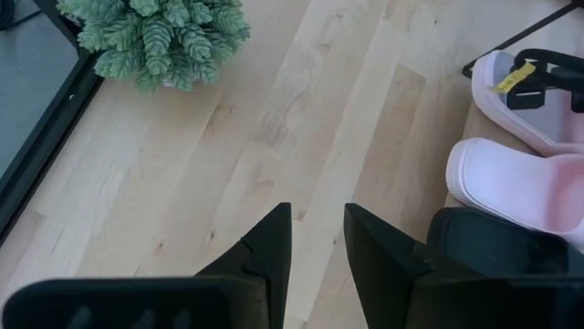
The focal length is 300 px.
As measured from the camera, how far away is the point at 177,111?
32.0 cm

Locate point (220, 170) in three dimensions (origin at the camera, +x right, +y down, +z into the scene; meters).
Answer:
(-0.081, 0.003, 0.324)

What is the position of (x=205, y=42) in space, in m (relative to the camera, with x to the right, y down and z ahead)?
(-0.070, -0.098, 0.231)

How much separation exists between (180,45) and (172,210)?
6.39 inches

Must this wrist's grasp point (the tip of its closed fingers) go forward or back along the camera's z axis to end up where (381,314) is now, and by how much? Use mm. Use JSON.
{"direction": "back", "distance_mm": 36}

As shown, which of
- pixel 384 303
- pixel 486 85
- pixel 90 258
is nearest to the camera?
pixel 384 303

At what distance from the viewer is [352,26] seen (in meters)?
0.40

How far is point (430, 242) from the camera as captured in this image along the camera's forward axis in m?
0.32

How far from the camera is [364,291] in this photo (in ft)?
0.28

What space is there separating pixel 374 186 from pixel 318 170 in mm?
77

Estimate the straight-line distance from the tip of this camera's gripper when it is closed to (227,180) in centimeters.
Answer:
23.1

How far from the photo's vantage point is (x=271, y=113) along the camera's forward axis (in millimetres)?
349

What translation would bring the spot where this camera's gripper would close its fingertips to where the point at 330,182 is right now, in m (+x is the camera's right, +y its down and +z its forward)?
(0.034, -0.001, 0.247)

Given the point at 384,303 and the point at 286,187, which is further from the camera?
the point at 286,187

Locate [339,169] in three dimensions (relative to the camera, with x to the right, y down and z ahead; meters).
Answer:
(0.056, 0.003, 0.361)

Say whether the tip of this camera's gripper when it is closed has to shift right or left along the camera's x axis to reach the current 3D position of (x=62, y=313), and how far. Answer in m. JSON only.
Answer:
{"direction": "left", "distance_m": 0.039}

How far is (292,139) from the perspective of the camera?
35.1 cm

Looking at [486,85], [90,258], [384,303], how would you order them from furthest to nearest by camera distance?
[486,85] → [90,258] → [384,303]

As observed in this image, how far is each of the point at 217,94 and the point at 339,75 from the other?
0.16 metres

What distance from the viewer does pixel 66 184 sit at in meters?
0.28

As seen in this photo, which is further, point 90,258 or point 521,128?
point 521,128

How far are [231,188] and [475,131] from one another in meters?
0.31

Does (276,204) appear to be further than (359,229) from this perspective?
Yes

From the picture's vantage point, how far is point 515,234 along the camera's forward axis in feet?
1.05

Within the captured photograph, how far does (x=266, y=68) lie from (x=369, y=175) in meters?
0.18

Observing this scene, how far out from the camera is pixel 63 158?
287mm

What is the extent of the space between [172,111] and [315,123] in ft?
0.53
